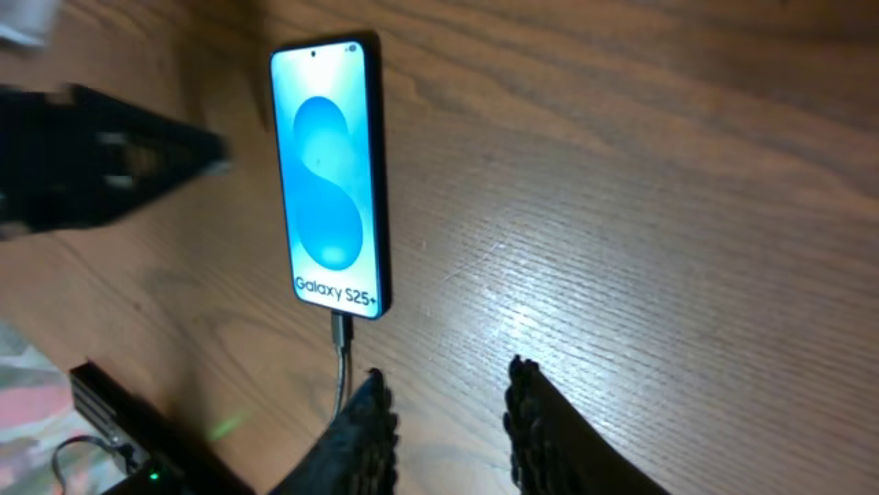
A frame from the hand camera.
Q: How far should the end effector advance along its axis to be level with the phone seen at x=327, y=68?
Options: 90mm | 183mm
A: 183mm
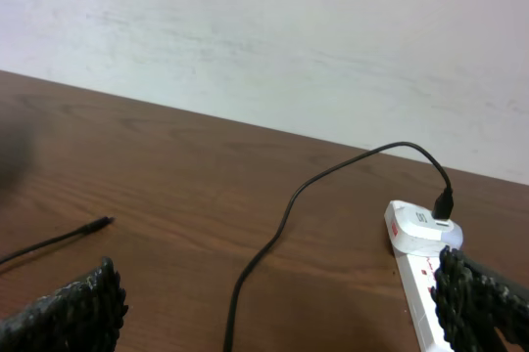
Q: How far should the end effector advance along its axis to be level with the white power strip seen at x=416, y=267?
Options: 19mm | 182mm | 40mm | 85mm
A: 182mm
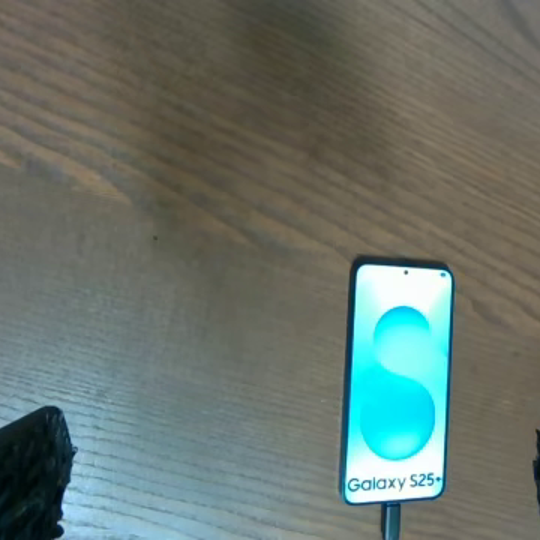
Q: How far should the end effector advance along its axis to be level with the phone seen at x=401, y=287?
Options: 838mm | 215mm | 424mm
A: 215mm
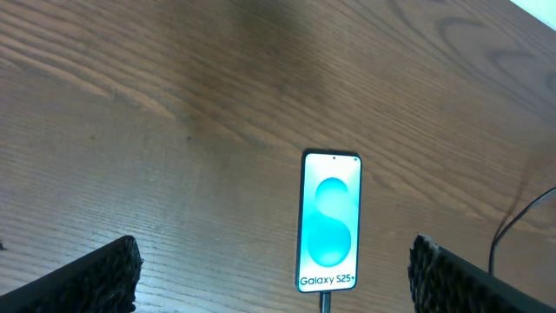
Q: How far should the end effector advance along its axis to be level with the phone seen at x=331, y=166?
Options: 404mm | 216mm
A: 216mm
